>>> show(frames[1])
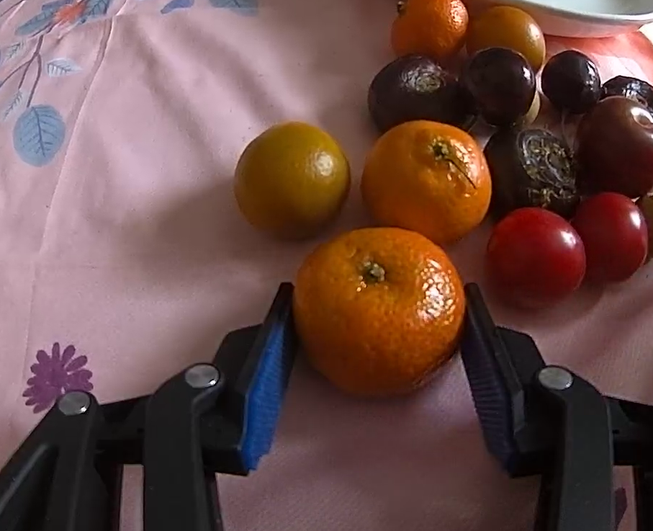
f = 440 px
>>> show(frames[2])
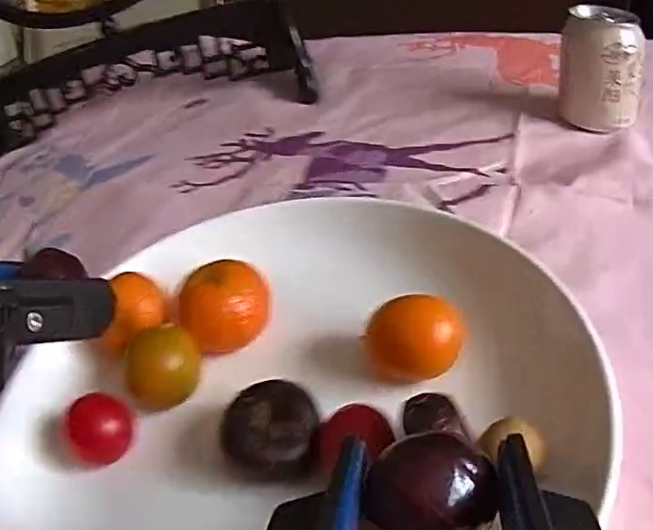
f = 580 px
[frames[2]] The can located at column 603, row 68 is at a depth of 36.8 centimeters.
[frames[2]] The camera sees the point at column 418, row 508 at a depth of 10.3 centimeters.
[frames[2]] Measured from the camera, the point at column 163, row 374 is 23.2 centimeters away.
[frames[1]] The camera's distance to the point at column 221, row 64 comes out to 18.3 centimeters.
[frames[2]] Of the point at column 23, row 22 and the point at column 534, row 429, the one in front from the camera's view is the point at column 534, row 429.
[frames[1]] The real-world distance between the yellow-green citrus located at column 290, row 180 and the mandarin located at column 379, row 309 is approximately 4.6 centimeters.
